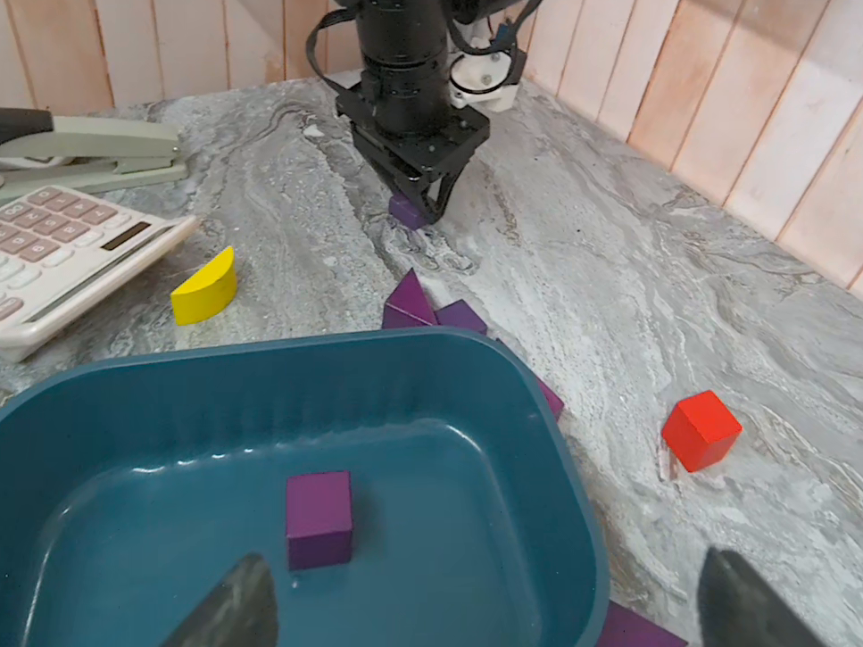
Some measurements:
### If you covered the half of the photo that does show the yellow half-round block at x=204, y=293, which half would stay visible, right or left?
Right

### Is the horizontal gap from the yellow half-round block at x=204, y=293 to the left edge bigger than half the image width?
No

